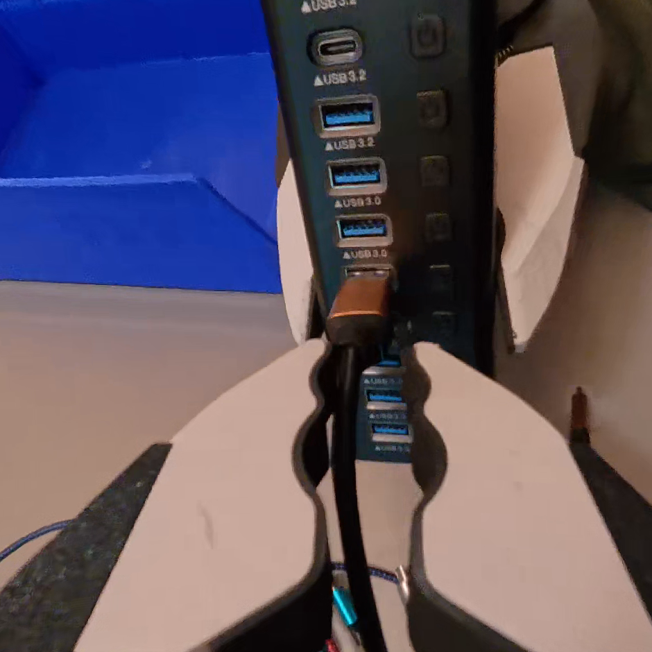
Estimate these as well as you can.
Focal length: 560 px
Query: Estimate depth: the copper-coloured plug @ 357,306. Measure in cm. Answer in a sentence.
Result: The camera is 13.7cm from the copper-coloured plug @ 357,306.
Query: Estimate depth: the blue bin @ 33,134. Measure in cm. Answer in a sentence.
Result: The camera is 45.6cm from the blue bin @ 33,134.
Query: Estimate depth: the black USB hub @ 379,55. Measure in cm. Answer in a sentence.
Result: The camera is 12.6cm from the black USB hub @ 379,55.
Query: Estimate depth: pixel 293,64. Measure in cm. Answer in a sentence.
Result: The camera is 13.3cm from pixel 293,64.
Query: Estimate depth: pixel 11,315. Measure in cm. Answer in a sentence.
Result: The camera is 37.4cm from pixel 11,315.
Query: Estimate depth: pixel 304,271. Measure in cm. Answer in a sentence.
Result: The camera is 17.6cm from pixel 304,271.
